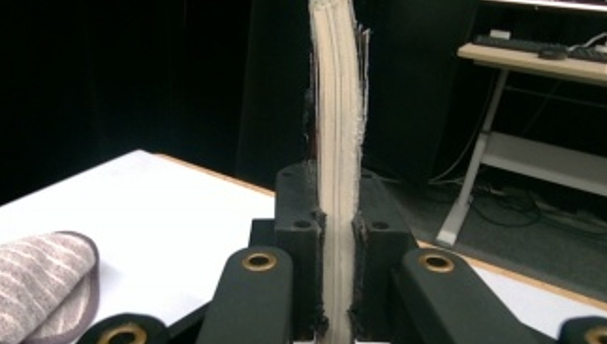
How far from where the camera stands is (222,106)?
1473mm

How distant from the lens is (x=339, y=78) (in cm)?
8.0

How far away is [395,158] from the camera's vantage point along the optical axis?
184.8cm

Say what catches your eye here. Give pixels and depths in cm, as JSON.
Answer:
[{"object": "book", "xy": [337, 128], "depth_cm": 8.0}]

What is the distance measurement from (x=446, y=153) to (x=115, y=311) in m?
1.72

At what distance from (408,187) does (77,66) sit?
4.958 feet

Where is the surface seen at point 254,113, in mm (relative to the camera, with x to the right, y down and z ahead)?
(-177, -210, 1477)

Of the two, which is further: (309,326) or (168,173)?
(168,173)

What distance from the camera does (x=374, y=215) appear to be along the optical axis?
83 millimetres

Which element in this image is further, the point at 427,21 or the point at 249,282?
the point at 427,21

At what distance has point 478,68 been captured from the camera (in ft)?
5.59

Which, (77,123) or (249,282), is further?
(77,123)

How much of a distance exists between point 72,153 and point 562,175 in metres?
1.82

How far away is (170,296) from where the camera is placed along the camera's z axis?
383 mm

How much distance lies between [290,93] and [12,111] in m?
0.91

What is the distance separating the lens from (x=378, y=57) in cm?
181.7

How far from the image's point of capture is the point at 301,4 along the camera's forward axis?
1.46m

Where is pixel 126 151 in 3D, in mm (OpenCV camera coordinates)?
(-653, -76, 1490)
